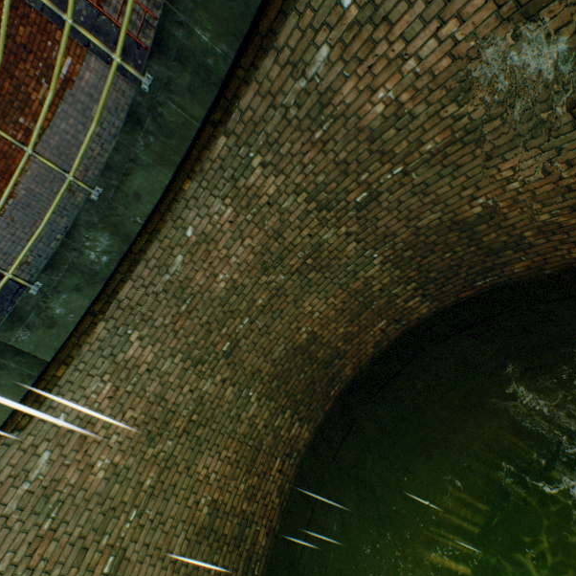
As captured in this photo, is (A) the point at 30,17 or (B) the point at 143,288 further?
(A) the point at 30,17

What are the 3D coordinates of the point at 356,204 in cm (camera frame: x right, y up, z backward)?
(87, 108, -393)

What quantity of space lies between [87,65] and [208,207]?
4554 millimetres

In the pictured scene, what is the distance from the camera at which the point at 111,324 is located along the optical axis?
14.5 ft

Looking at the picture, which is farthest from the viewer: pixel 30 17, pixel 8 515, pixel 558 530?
pixel 558 530

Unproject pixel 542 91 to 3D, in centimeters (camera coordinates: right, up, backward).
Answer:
(200, 155, -242)

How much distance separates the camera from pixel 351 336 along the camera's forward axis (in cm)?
537

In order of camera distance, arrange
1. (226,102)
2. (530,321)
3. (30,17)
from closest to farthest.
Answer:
(226,102), (530,321), (30,17)

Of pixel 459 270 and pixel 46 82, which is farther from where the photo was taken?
pixel 46 82

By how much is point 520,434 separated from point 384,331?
14.9 feet

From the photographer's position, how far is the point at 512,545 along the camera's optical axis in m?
7.17

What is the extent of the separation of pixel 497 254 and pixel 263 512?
212 inches

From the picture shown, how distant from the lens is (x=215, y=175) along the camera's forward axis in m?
3.89

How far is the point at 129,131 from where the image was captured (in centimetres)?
332

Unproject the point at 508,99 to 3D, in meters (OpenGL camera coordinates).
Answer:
(1.84, 1.57, -2.56)

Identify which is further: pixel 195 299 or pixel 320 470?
pixel 320 470

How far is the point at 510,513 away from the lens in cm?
728

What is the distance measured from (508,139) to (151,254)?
14.3 ft

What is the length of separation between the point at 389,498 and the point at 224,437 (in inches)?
155

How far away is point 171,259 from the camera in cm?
441

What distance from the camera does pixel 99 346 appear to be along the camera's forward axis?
4.37 m

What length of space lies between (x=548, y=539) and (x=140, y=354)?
9374 mm

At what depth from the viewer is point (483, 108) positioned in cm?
269
